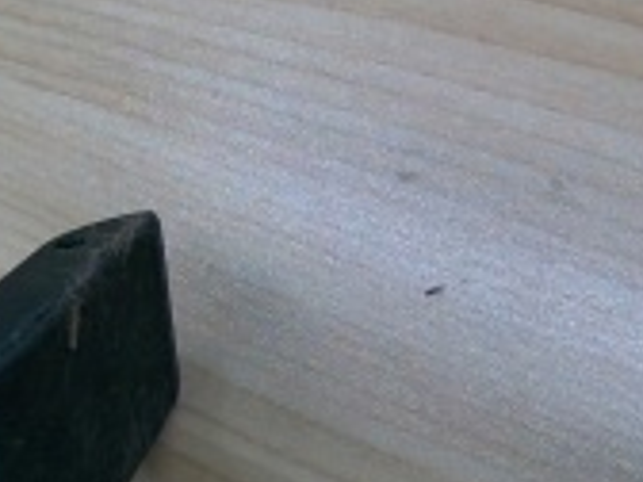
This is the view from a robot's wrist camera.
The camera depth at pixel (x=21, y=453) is 6.6 cm.
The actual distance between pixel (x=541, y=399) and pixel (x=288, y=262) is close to 3.7 cm.
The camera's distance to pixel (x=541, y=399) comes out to 9.7 cm.
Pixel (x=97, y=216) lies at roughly 11.7 cm from the camera.
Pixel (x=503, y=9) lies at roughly 12.4 cm from the camera.
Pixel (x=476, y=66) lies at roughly 12.0 cm from the camera.
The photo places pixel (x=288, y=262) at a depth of 11.0 cm.
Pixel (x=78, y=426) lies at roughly 7.4 cm from the camera.
